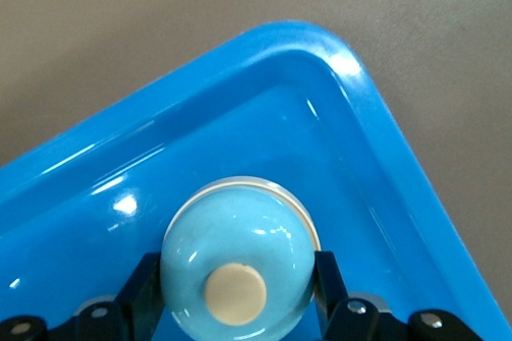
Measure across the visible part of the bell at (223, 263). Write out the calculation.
True size ≈ 5.3 cm
Edge pixels: (160, 261), (313, 267)
Size in pixels = sqrt((313 - 160)^2 + (267 - 261)^2) = 153 px
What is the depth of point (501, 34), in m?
0.199
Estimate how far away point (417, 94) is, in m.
0.200
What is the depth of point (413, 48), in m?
0.201
